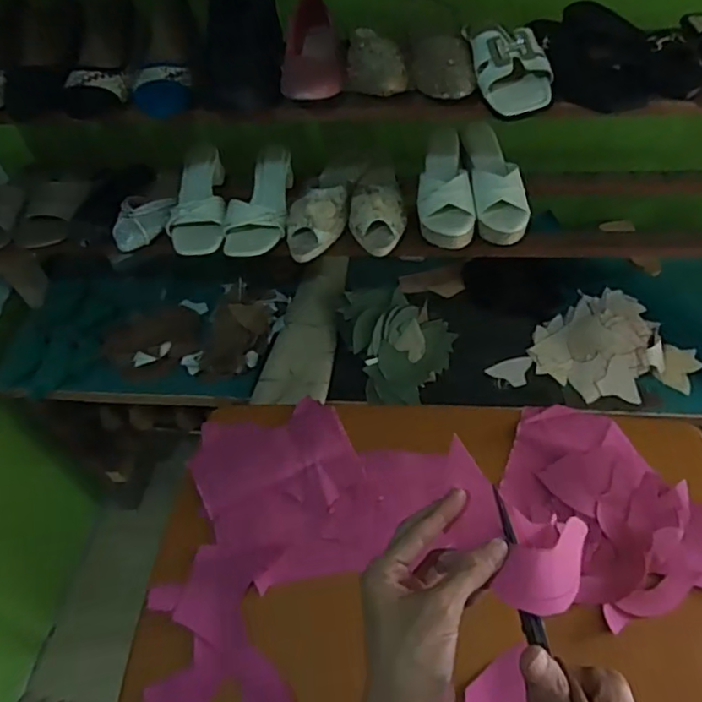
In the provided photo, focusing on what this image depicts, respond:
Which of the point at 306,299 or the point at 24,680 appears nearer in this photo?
the point at 306,299

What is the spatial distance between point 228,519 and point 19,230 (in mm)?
601

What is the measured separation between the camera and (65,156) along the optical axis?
3.645 feet

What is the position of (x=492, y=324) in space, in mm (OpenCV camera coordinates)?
(258, -48, 1102)

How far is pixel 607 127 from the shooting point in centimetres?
116.8

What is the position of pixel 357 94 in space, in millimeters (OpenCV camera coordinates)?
(9, -325, 761)

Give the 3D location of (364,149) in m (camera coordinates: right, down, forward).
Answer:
(0.026, -0.390, 1.165)

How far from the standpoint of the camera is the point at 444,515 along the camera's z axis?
1.438 ft

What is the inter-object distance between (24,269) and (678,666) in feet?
3.838

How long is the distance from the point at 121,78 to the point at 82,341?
62.4 cm

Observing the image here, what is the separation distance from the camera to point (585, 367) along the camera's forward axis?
102.0cm

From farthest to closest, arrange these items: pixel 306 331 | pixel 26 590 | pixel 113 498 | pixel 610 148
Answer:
pixel 113 498
pixel 26 590
pixel 610 148
pixel 306 331

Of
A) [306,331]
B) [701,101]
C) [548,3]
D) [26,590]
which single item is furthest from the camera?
[26,590]

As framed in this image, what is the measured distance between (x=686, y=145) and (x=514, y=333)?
49.5cm

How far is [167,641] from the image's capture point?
2.398ft

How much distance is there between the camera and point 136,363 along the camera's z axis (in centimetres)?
110.4

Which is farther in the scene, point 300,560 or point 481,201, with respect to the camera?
point 481,201

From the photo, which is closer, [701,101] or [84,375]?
[701,101]

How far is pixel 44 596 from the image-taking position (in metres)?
1.399

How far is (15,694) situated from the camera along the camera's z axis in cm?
135.3

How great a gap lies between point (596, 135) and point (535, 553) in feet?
3.343

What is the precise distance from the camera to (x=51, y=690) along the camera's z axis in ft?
4.572

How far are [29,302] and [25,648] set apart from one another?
763 mm
